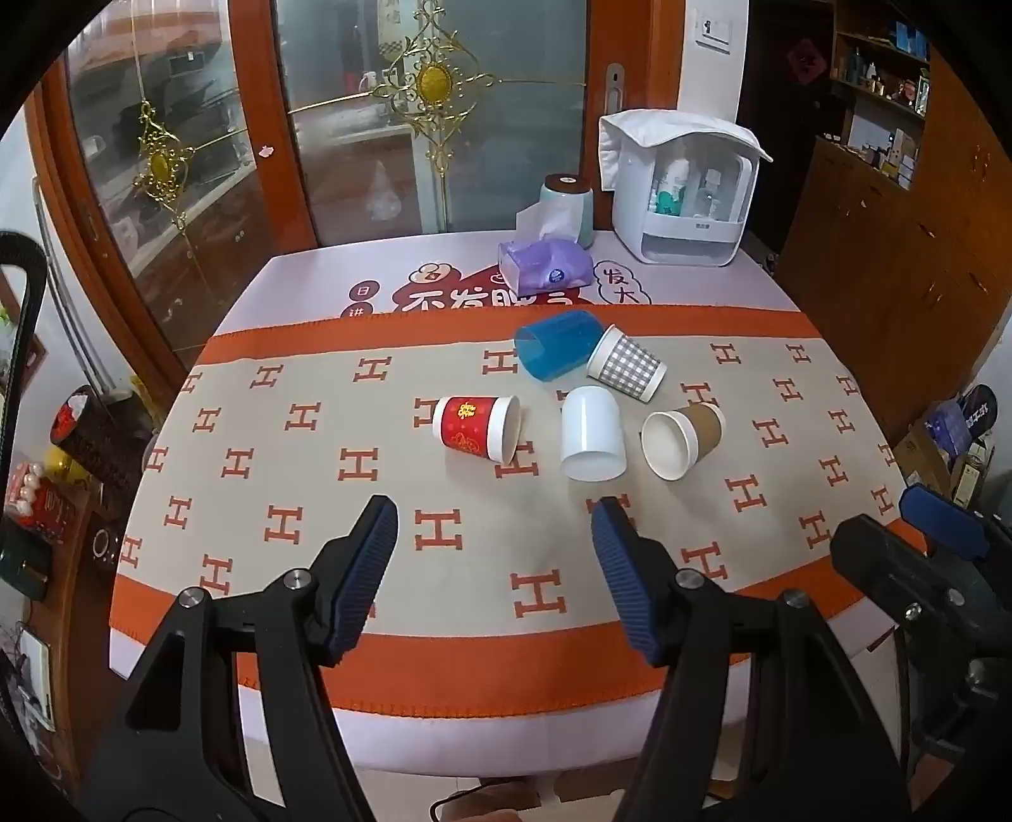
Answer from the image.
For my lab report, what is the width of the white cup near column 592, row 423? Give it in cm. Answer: 6.3
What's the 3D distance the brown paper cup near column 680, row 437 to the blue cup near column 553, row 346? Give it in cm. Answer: 18.9
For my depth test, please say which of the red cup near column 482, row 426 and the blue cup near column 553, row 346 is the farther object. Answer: blue cup
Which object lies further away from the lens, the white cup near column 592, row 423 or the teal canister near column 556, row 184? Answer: teal canister
